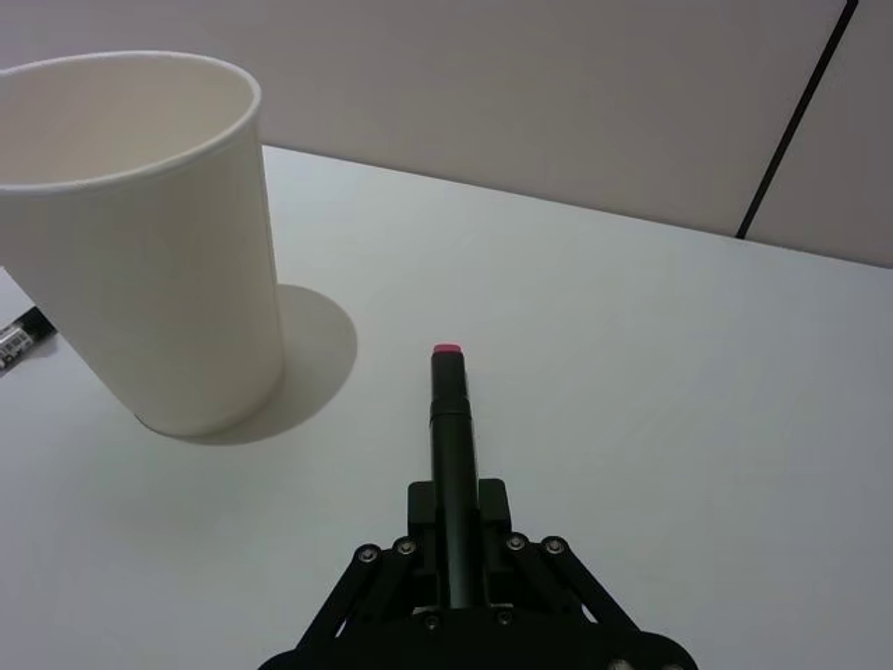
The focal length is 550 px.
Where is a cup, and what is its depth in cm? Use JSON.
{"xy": [140, 237], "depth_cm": 14.0}
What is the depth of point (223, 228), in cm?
15.7
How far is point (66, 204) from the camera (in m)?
0.126
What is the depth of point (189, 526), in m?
0.198
